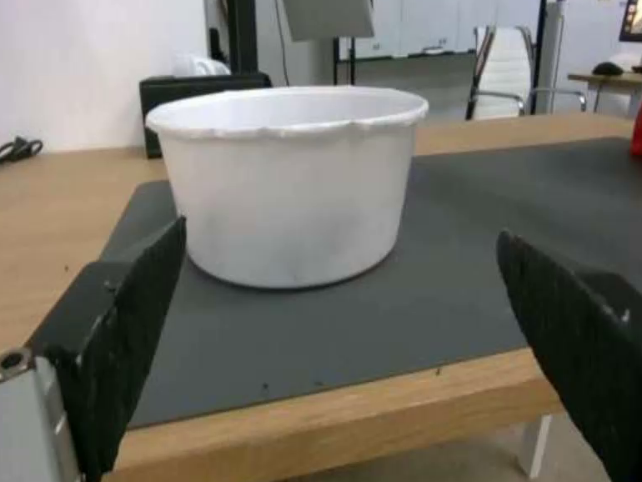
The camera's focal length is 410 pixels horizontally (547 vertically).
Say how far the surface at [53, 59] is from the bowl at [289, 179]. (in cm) I'd say 67.0 cm.
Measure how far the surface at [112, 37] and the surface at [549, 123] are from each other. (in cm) roughly 87.2 cm
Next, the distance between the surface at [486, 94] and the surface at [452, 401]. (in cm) It comes to 248.4 cm.
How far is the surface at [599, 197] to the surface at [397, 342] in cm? roughly 34.5 cm
